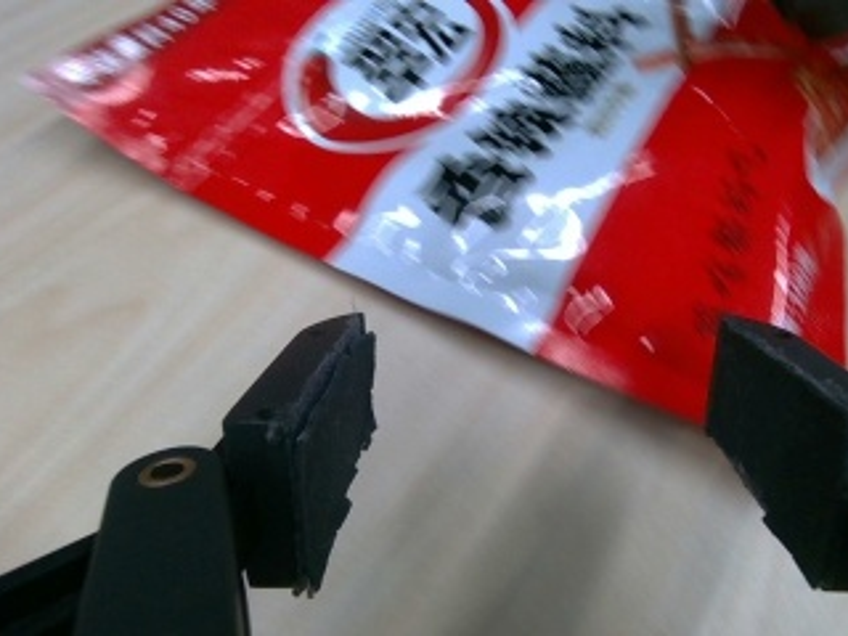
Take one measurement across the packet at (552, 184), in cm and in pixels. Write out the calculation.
Actual span ≈ 21.6 cm
Edge pixels: (65, 110), (841, 228)
Span in the image = √((841 - 65)² + (228 - 110)²) = 785 px
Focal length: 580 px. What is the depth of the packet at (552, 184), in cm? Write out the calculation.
Depth = focal length · actual span / span in the image = 580 · 21.6 / 785 = 16.0 cm
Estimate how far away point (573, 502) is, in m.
0.128
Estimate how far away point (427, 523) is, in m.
0.125
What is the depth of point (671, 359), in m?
0.129
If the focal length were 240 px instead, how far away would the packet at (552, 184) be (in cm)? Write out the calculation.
Depth = focal length · actual span / span in the image = 240 · 21.6 / 785 = 6.6 cm
